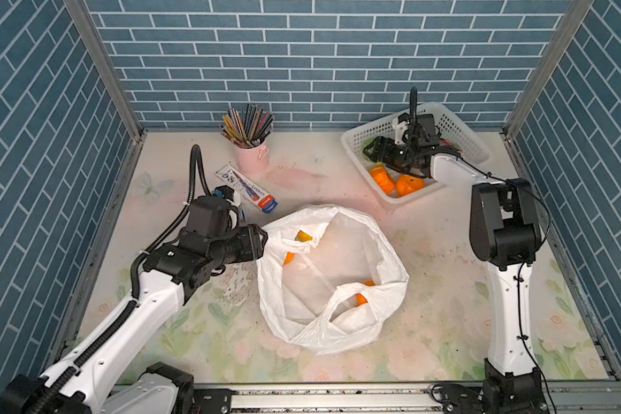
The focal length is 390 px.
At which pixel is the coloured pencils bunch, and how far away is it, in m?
(249, 125), 1.072 m
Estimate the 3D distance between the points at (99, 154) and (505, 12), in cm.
111.6
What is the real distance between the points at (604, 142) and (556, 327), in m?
0.423
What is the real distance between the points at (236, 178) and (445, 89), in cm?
65.6
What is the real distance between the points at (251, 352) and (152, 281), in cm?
37.5
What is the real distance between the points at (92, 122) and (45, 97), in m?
0.189
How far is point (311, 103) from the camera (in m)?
1.191
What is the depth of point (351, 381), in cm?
79.0
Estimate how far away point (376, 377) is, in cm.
79.7
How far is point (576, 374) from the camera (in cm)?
80.4
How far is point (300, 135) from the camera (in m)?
1.230
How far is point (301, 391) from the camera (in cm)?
78.6
